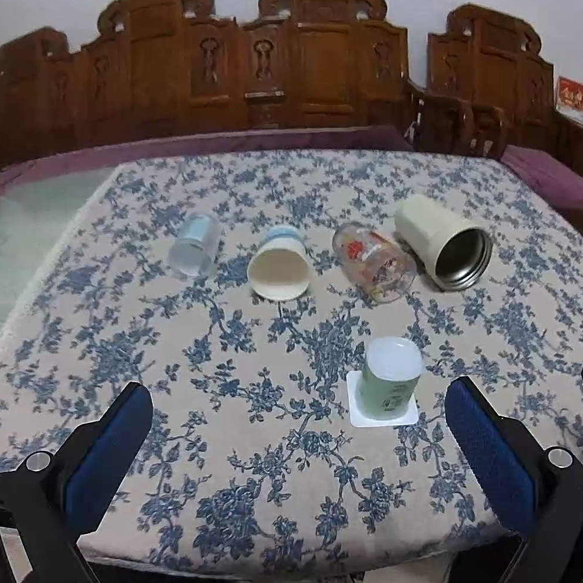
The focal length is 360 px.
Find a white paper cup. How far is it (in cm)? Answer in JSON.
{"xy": [277, 269], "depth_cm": 40.8}
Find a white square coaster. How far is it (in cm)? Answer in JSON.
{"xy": [409, 413], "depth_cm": 30.5}
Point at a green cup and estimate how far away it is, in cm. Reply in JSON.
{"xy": [390, 371], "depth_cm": 27.3}
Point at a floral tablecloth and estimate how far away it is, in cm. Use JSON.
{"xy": [241, 446], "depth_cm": 28.1}
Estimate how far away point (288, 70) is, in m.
1.288
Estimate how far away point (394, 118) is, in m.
1.385
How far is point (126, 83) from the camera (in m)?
1.250
